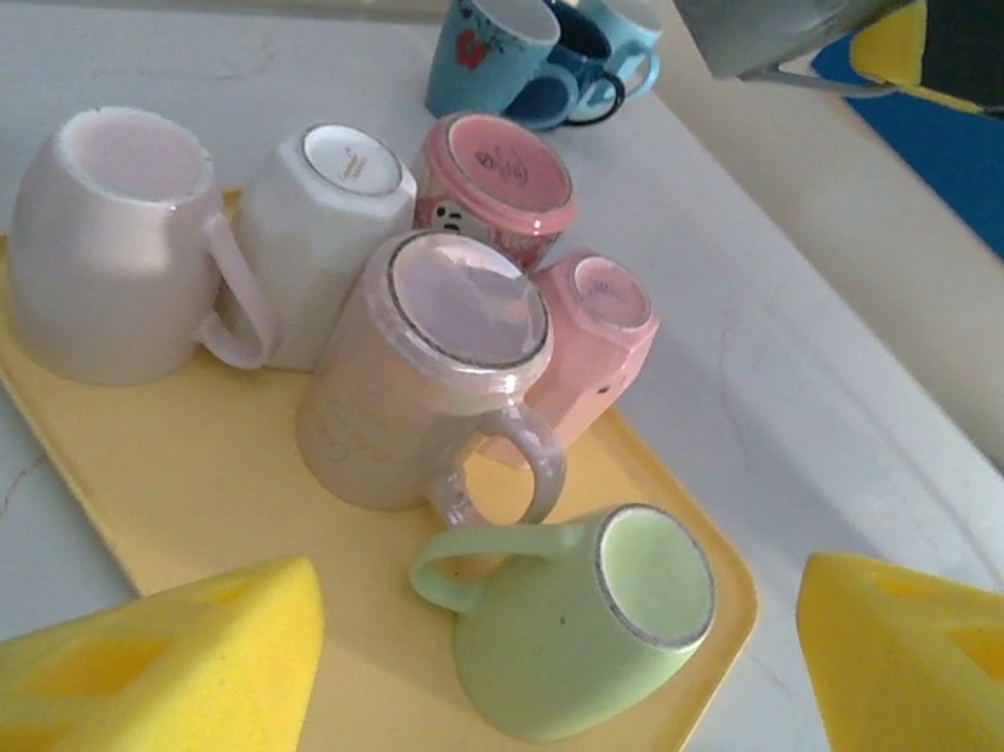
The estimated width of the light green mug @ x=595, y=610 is 7.9 centimetres.
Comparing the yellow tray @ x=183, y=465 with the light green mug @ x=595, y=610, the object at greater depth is the yellow tray.
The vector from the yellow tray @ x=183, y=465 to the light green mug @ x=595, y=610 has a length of 18.8 centimetres.
